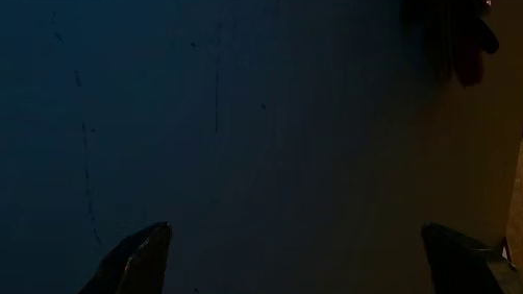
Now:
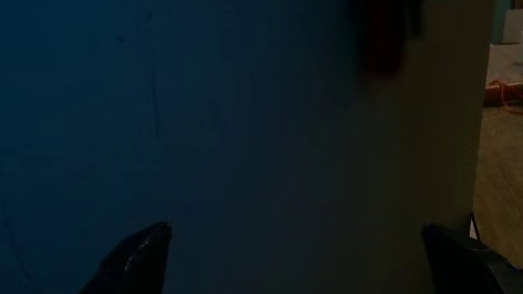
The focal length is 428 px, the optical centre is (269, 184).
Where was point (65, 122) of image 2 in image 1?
[142, 110]
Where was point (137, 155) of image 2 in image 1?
[196, 145]
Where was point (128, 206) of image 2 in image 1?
[185, 188]
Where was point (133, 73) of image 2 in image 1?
[200, 74]
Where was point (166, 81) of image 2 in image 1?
[226, 83]
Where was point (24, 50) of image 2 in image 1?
[118, 48]
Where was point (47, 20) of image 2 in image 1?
[138, 25]
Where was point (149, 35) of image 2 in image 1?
[216, 43]
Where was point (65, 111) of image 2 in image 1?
[143, 100]
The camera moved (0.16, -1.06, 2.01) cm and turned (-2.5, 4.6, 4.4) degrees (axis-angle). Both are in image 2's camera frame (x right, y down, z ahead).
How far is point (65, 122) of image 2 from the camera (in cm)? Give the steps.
In image 1: (142, 110)
Lens distortion: small
Without the rotation = (142, 110) rotated by (2.5, -4.6, -4.4) degrees = (96, 100)
Disparity in x = 96 - 65 = 31 px
Pixels from centre = 96 - 269 = -173 px
Depth = (focal length * move right - pixels from centre * move ahead) / disparity = (428 * 0.16 - (-173) * 2.01) / 31 = (68.48 - (-347.73)) / 31 = 416.21 / 31 = 13.4 cm
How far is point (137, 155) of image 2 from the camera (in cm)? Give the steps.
In image 1: (196, 145)
Lens distortion: small
Without the rotation = (196, 145) rotated by (2.5, -4.6, -4.4) degrees = (156, 132)
Disparity in y = 132 - 155 = -23 px
Pixels from centre = 132 - 184 = -52 px
Depth = (focal length * move down - pixels from centre * move ahead) / disparity = (428 * (-1.06) - (-52) * 2.01) / (-23) = (-453.68 - (-104.52)) / (-23) = -349.16 / (-23) = 15.2 cm
